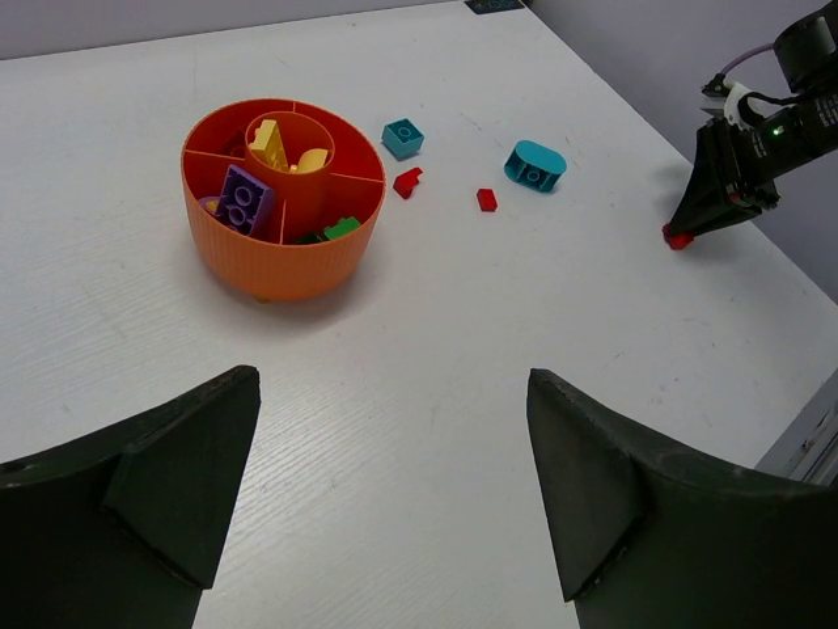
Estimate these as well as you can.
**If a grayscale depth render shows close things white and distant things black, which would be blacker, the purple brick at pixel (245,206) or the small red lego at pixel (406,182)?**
The small red lego.

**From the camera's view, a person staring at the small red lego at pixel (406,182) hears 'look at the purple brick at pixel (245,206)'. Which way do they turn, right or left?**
Left.

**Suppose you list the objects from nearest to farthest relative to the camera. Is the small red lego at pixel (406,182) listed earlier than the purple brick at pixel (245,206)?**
No.

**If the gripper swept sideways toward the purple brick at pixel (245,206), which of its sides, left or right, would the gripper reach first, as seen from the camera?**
Right.

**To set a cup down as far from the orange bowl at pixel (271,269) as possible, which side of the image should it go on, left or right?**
Right.

